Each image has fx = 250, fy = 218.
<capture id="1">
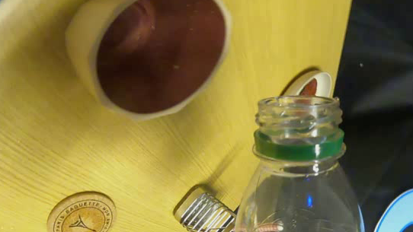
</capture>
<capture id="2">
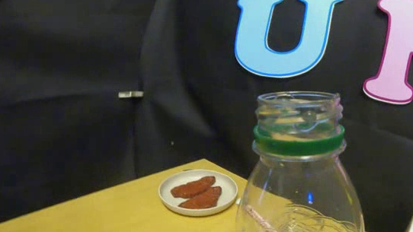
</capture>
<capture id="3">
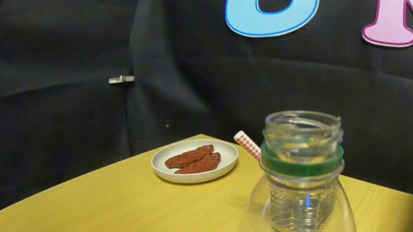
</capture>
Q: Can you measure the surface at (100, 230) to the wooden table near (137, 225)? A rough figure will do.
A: 72 millimetres
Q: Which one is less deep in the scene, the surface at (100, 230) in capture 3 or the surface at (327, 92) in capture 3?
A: the surface at (100, 230) in capture 3
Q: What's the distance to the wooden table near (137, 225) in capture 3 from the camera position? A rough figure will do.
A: 371 millimetres
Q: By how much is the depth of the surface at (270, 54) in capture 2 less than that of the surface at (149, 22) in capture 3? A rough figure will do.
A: 393 millimetres
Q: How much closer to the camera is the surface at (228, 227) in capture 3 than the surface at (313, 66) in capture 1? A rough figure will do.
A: 196 millimetres
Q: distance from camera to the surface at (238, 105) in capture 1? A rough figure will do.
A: 410 millimetres
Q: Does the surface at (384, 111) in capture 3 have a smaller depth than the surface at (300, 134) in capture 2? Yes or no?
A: no
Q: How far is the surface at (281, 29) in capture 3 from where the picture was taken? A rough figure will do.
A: 569 millimetres
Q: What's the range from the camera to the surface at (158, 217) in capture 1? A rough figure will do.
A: 377 millimetres
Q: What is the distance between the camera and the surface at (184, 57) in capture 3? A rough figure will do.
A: 888 millimetres
